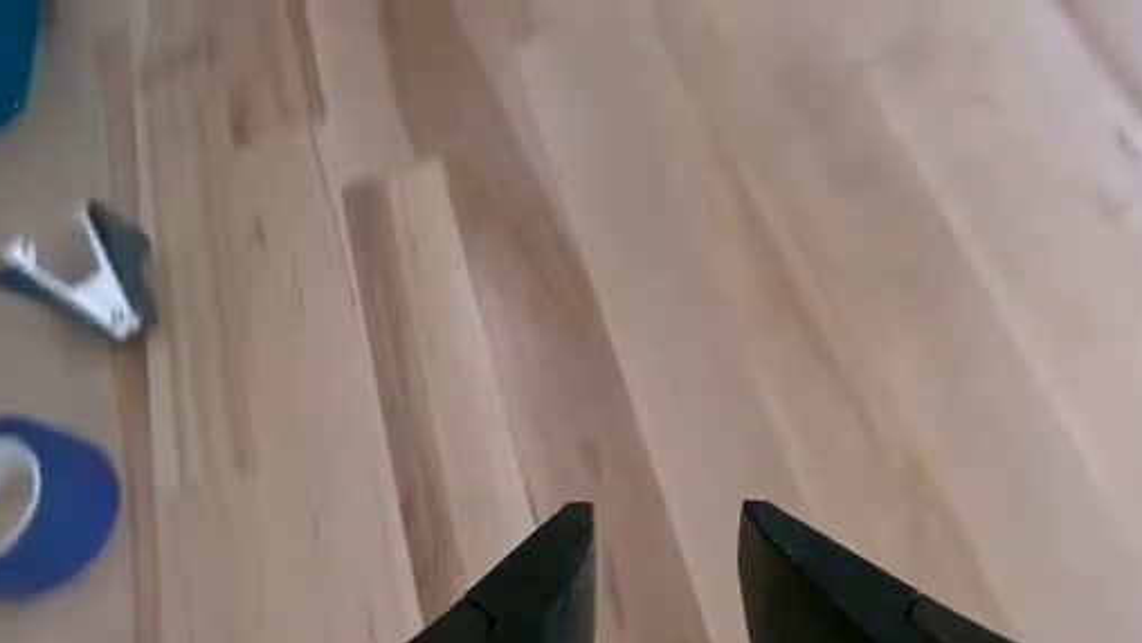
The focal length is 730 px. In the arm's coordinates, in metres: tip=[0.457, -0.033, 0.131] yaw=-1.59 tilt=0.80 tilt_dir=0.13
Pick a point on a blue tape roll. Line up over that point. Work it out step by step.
Blue tape roll: at (5, 448)
Where the gripper would land: (702, 640)
Gap right in the image ~ -0.239 m
Gap up in the image ~ 0.061 m
Image right, in the arm's axes = (cos(yaw), sin(yaw)) = (cos(-1.59), sin(-1.59)) = (-0.019, -1.000)
Image up, in the arm's axes = (-sin(yaw), cos(yaw)) = (1.000, -0.019)
Move = gap right * image right + gap up * image up = -0.239 * (-0.019, -1.000) + 0.061 * (1.000, -0.019) = (0.066, 0.238) m
Target = tip + move = (0.457, -0.033) + (0.066, 0.238) = (0.523, 0.205) m
Length of the move = sqrt(0.066**2 + 0.238**2) = 0.247 m
Lined up before the move (within 0.02 m)? 0.247 >= 0.02, so no
